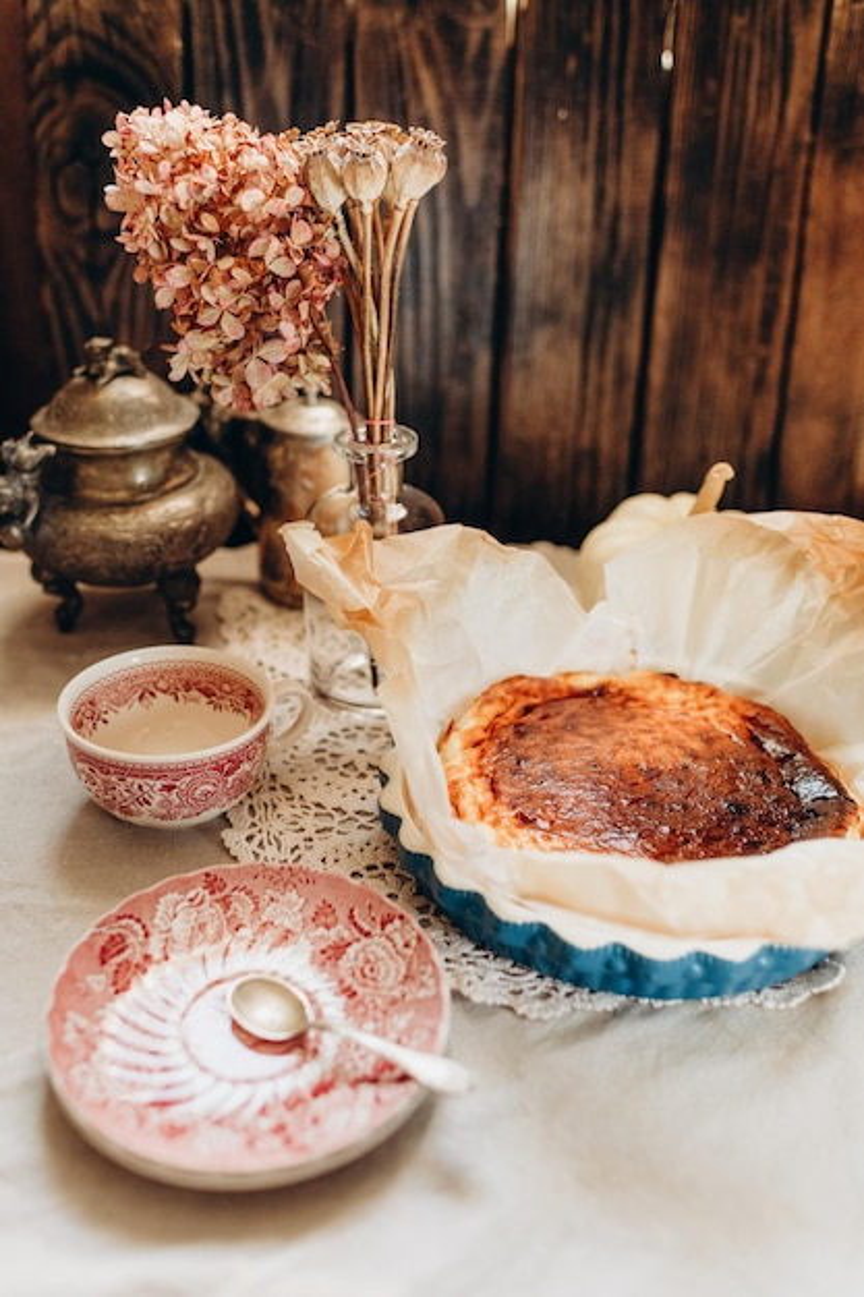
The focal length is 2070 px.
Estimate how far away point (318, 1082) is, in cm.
79.1
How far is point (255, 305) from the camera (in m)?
0.924
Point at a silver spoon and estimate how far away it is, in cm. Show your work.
Location: (295, 1020)
Opposite edges: (228, 991), (471, 1084)
Span in pixels = sqrt((471 - 228)^2 + (1084 - 991)^2) = 260 px
True span: about 10.2 cm
Distance = focal length * true span / span in pixels = 2070 * 10.2 / 260 = 81.2 cm
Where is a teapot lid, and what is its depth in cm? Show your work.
Location: (114, 405)
Opposite edges: (42, 407), (195, 405)
Span in pixels = sqrt((195 - 42)^2 + (407 - 405)^2) = 153 px
True span: about 7.8 cm
Distance = focal length * true span / span in pixels = 2070 * 7.8 / 153 = 105.5 cm
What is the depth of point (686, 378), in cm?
118.6
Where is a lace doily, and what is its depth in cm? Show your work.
Location: (367, 854)
Opposite edges: (218, 612), (796, 1003)
Span in pixels = sqrt((796 - 218)^2 + (1003 - 612)^2) = 698 px
True span: about 32.4 cm
Distance = focal length * true span / span in pixels = 2070 * 32.4 / 698 = 96.1 cm
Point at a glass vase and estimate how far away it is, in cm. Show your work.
Location: (340, 516)
Opposite edges: (332, 703), (394, 425)
Span in pixels = sqrt((394 - 332)^2 + (703 - 425)^2) = 285 px
True span: about 14.4 cm
Distance = focal length * true span / span in pixels = 2070 * 14.4 / 285 = 104.6 cm
